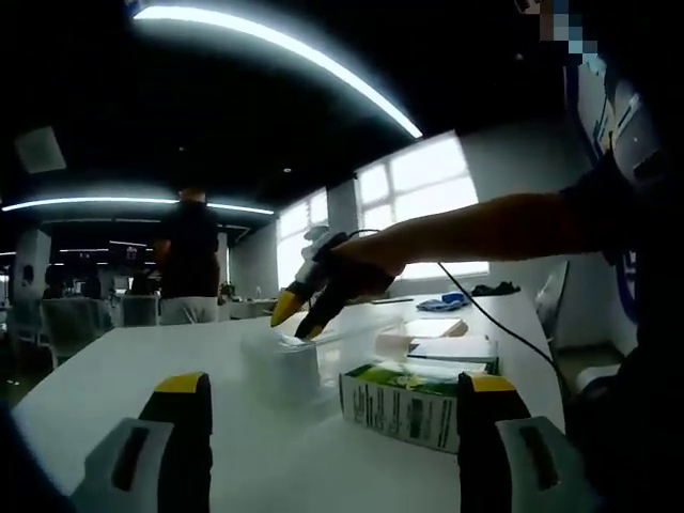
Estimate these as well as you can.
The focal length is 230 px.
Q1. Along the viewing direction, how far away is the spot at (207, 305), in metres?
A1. It's 1.236 m away.

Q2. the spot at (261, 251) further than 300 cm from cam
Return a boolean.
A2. True

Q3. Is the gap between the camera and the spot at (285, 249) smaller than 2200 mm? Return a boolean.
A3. False

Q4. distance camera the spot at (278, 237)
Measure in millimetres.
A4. Close to 4488 mm.

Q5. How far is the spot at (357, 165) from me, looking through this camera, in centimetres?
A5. The camera is 304.1 cm from the spot at (357, 165).

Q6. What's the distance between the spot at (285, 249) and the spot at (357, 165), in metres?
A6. Best guess: 2.163 m.

